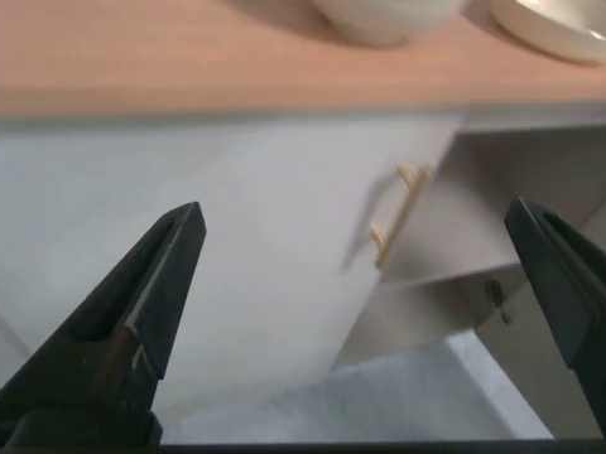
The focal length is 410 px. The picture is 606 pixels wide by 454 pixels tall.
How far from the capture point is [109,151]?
24.3 cm

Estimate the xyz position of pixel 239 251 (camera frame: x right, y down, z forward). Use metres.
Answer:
(-0.057, 0.022, 0.376)

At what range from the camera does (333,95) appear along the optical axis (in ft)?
0.80

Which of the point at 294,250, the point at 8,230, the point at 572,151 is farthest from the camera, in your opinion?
the point at 572,151

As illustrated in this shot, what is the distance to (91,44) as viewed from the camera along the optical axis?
209 millimetres

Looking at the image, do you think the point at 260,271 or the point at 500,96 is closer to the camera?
the point at 500,96

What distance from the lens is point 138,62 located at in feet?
0.68

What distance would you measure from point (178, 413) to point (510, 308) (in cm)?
65.2

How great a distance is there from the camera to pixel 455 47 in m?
0.30

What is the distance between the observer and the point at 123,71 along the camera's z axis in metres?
0.20

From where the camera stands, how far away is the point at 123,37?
21.9 centimetres

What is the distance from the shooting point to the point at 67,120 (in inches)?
8.58

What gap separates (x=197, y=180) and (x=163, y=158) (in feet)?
0.10

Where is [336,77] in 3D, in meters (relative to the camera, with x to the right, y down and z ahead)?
(0.020, -0.086, 0.240)

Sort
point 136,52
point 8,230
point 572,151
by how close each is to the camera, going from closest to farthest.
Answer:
1. point 136,52
2. point 8,230
3. point 572,151

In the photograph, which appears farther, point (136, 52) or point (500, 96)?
point (500, 96)

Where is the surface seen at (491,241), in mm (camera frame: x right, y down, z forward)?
(329, 25, 704)

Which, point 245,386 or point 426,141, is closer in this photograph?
point 426,141

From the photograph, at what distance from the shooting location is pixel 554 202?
0.69m

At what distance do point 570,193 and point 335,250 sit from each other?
471mm

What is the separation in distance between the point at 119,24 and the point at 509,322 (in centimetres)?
84.0

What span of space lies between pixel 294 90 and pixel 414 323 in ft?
2.48

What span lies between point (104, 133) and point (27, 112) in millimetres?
38
